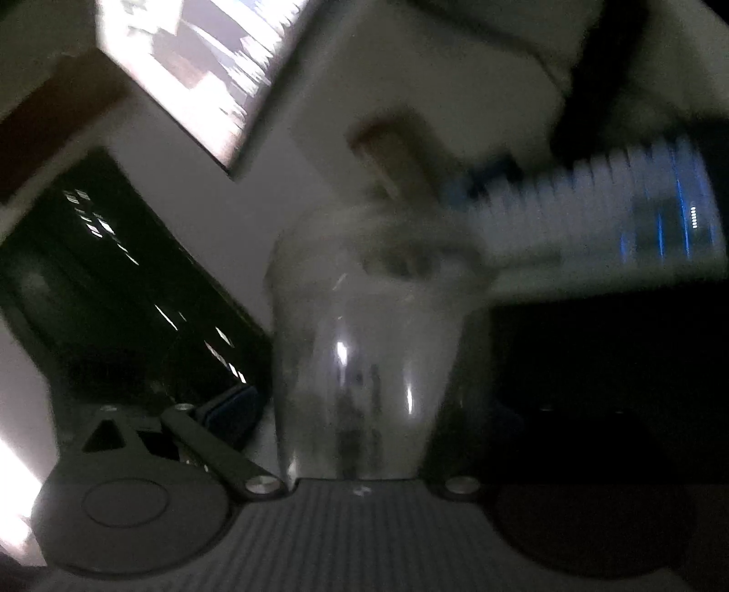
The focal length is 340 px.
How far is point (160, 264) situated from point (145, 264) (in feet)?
0.206

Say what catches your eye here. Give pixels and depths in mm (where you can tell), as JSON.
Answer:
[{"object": "keyboard", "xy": [592, 210], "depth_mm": 200}, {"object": "jar", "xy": [364, 355]}]

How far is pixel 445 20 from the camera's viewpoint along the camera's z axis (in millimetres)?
313

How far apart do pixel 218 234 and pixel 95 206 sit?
0.608m

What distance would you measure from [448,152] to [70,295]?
139.7cm

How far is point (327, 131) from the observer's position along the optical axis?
626mm

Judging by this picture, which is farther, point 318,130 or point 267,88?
point 318,130

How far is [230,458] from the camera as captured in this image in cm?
6.4

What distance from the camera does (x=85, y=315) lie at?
1.005 metres

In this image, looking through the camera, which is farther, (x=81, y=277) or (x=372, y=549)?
(x=81, y=277)

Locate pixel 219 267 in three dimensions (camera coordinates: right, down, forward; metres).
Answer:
(-0.546, -0.148, 1.212)

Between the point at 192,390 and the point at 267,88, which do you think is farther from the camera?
the point at 192,390

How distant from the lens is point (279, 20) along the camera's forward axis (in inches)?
6.99

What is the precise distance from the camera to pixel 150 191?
1.128 meters

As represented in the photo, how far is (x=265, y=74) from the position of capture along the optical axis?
23.1 cm

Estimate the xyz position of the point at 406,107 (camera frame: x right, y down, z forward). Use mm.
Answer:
(68, -318, 474)

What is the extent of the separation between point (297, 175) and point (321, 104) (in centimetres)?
22.8

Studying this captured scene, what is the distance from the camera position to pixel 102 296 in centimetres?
104.5
